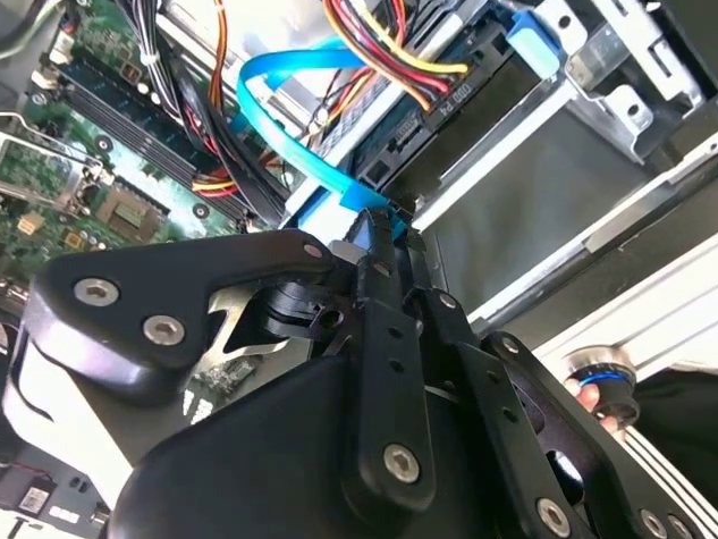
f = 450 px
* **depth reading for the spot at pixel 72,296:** 6.7 centimeters
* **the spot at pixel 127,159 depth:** 30.4 centimeters
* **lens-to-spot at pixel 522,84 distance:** 14.0 centimeters
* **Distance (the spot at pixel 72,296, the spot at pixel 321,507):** 4.8 centimeters
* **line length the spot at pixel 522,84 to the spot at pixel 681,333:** 36.7 centimeters
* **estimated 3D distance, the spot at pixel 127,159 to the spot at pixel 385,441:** 30.5 centimeters
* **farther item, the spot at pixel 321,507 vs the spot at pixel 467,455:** the spot at pixel 467,455
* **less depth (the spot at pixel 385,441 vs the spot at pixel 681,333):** the spot at pixel 385,441
